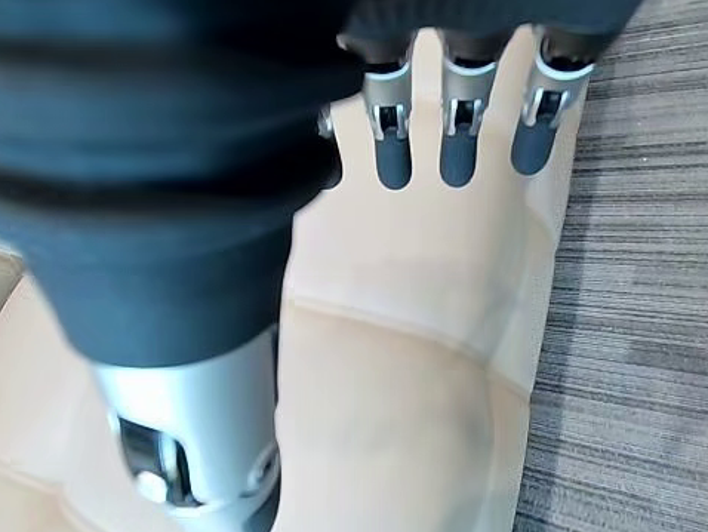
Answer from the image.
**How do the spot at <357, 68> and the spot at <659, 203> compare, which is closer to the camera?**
The spot at <357, 68>.

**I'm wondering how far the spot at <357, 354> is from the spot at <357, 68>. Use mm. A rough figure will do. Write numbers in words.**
Two hundred seventy-six millimetres.

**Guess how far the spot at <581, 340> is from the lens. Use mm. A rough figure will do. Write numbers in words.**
Six hundred seventeen millimetres.

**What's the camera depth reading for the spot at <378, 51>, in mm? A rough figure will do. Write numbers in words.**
One hundred eight millimetres.

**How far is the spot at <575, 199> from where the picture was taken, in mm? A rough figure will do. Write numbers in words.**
Seven hundred millimetres.

